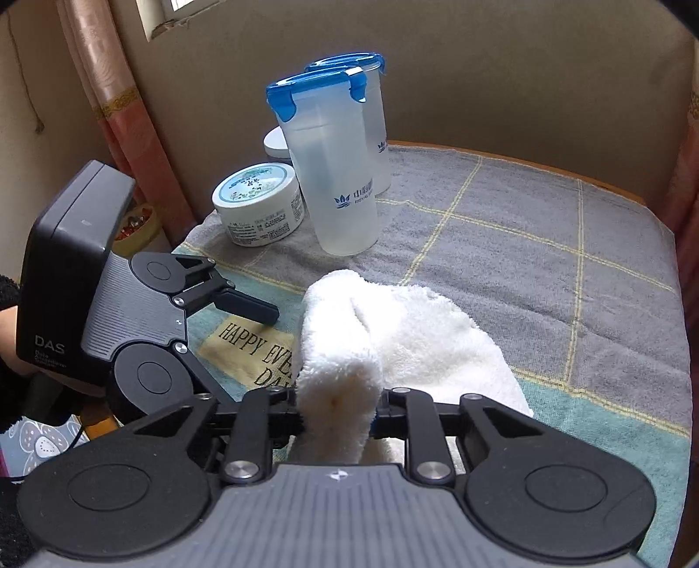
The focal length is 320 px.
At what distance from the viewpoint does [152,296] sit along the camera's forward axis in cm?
17.0

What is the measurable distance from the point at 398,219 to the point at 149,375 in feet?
0.918

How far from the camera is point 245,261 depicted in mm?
337

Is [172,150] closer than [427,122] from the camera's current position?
No

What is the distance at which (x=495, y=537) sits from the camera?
38 millimetres

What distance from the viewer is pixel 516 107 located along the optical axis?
1.605ft

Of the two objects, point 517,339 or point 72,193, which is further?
point 517,339

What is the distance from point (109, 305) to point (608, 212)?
19.34 inches

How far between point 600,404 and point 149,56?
1.416 metres

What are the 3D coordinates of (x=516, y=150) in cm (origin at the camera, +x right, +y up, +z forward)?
(37.0, 31.1, 55.5)

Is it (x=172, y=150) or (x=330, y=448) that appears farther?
(x=172, y=150)

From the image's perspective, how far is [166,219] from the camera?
4.110 ft

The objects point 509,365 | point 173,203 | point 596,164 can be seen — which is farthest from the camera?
point 173,203

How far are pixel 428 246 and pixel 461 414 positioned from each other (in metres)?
0.234

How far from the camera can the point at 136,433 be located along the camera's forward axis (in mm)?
66

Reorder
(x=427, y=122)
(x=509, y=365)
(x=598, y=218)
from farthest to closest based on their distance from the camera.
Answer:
1. (x=427, y=122)
2. (x=598, y=218)
3. (x=509, y=365)

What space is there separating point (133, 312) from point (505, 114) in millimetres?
688

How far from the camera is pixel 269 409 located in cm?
8.8

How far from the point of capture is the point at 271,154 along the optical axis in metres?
0.372

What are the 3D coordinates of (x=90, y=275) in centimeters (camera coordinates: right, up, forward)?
(-8.7, 0.9, 9.0)

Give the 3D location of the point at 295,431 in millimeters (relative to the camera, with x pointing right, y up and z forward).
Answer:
(-13, -41, 96)

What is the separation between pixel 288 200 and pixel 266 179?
38 mm

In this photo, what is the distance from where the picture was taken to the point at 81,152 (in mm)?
1087
